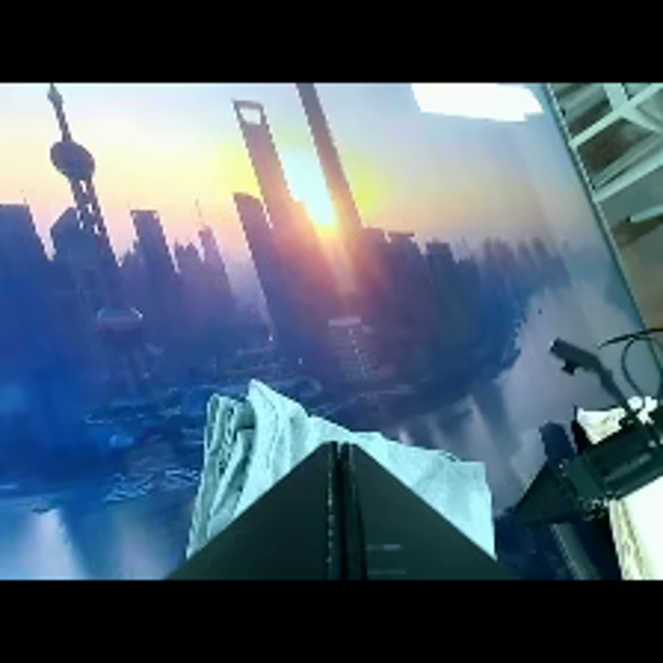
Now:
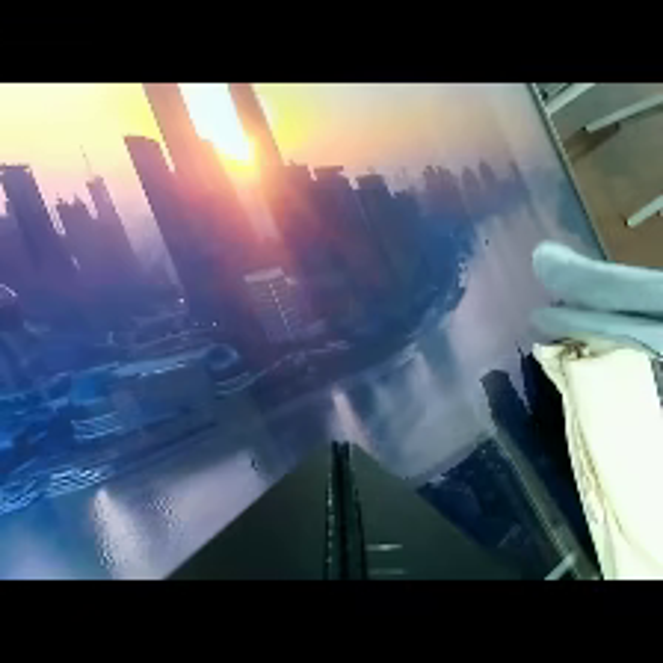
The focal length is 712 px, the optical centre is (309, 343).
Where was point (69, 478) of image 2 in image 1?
[179, 475]
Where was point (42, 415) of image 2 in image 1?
[158, 421]
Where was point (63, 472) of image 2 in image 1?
[175, 470]
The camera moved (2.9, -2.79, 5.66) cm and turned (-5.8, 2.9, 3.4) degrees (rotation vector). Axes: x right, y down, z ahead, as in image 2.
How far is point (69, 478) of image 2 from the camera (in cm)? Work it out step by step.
In image 1: (179, 475)
Lens distortion: small
Without the rotation = (179, 475) rotated by (5.8, -2.9, -3.4) degrees = (149, 411)
Disparity in x = 149 - 69 = 80 px
Pixels from centre = 149 - 309 = -160 px
Depth = (focal length × move right - pixels from centre × move ahead) / disparity = (712 × 2.9 - (-160) × 5.66) / 80 = (2064.8 - (-905.6)) / 80 = 2970.4 / 80 = 37.1 cm
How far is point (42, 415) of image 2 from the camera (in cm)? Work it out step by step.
In image 1: (158, 421)
Lens distortion: small
Without the rotation = (158, 421) rotated by (5.8, -2.9, -3.4) degrees = (124, 359)
Disparity in x = 124 - 42 = 82 px
Pixels from centre = 124 - 309 = -185 px
Depth = (focal length × move right - pixels from centre × move ahead) / disparity = (712 × 2.9 - (-185) × 5.66) / 82 = (2064.8 - (-1047.1)) / 82 = 3111.9 / 82 = 38.0 cm
